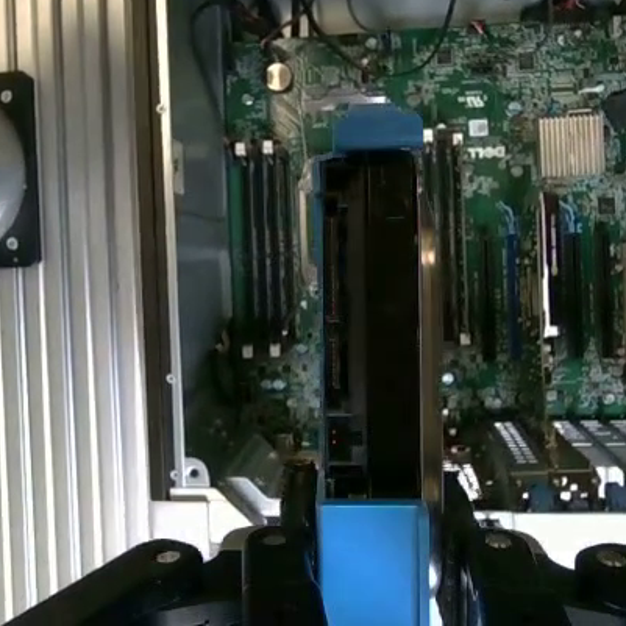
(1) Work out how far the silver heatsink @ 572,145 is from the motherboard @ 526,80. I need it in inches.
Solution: 2.3 in
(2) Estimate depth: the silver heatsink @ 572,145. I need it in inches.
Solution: 17.0 in
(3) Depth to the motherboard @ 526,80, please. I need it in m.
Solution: 0.444 m
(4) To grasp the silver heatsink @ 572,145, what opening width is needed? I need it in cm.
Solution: 4.5 cm
